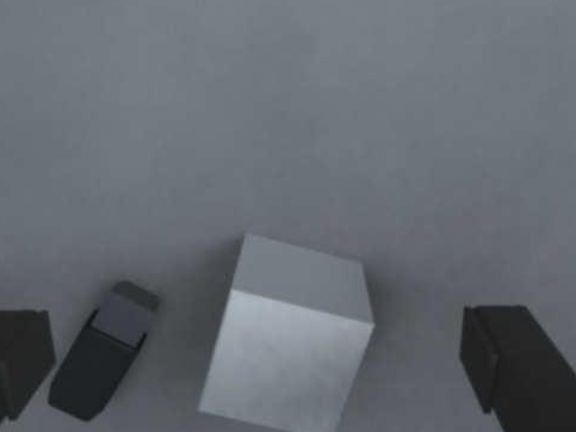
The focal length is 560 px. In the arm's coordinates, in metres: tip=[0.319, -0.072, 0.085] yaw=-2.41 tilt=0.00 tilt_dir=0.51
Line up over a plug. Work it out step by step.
Plug: at (103, 352)
Spot straight below the gripper: (260, 323)
Offset right in the image: about -0.045 m
Offset up in the image: about -0.022 m
Image right, in the arm's axes = (cos(yaw), sin(yaw)) = (cos(-2.41), sin(-2.41)) = (-0.744, -0.668)
Image up, in the arm's axes = (-sin(yaw), cos(yaw)) = (0.668, -0.744)
Move = offset right * image right + offset up * image up = -0.045 * (-0.744, -0.668) + (-0.022) * (0.668, -0.744) = (0.019, 0.046) m
New position = tip + move = (0.319, -0.072) + (0.019, 0.046) = (0.338, -0.026) m
Distance to move = sqrt(0.019^2 + 0.046^2) = 0.050 m
Lined up to begin with (within 0.02 m)? 0.050 >= 0.02, so no
